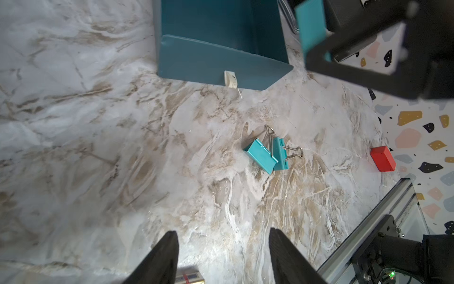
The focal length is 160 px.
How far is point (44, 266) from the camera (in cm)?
13.5
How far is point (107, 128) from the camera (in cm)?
17.3
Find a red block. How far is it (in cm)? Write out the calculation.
Position in the image: (382, 158)
Edge pixels: (377, 147), (389, 171)
Span in pixels = √((389 - 377)² + (171 - 147)²) = 27 px
Real span ≈ 6.8 cm
Distance from the camera = focal length × real span / span in pixels = 160 × 6.8 / 27 = 40.3 cm
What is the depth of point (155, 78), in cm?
20.5
